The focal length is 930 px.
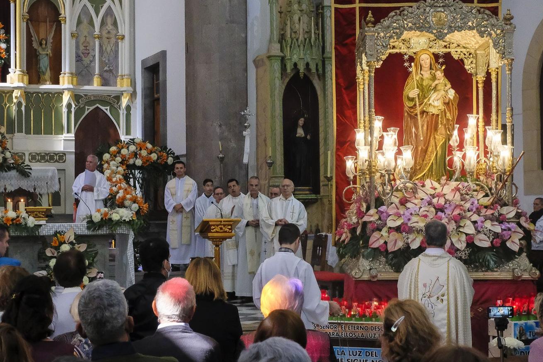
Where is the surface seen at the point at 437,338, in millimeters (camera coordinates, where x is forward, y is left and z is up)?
(3830, -678, -645)

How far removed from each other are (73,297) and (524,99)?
1035cm

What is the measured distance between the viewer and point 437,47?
38.0ft

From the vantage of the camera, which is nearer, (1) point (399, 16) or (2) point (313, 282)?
(2) point (313, 282)

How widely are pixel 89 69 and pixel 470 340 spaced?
43.8 ft

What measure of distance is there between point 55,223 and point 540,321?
709 centimetres

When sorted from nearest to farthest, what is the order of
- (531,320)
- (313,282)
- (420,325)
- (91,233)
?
(420,325) → (313,282) → (531,320) → (91,233)

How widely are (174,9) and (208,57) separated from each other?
263 centimetres

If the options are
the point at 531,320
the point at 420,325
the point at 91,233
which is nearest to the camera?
the point at 420,325

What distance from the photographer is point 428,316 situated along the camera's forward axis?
13.0ft

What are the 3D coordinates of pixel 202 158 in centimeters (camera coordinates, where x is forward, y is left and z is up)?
(1414, 106, 34)

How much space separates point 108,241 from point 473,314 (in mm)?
4683

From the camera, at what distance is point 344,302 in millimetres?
8946

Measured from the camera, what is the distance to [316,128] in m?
13.6

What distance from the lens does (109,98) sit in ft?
60.9

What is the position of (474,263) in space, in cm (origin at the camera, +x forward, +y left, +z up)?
(921, -199, -81)

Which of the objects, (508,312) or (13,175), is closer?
(508,312)

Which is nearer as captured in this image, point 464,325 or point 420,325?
point 420,325

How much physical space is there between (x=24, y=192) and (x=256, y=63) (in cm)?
547

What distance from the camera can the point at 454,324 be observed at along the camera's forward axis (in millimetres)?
6739

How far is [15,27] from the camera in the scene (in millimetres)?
18174

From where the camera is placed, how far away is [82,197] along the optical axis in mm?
14346

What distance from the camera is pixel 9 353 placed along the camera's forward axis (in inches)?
114
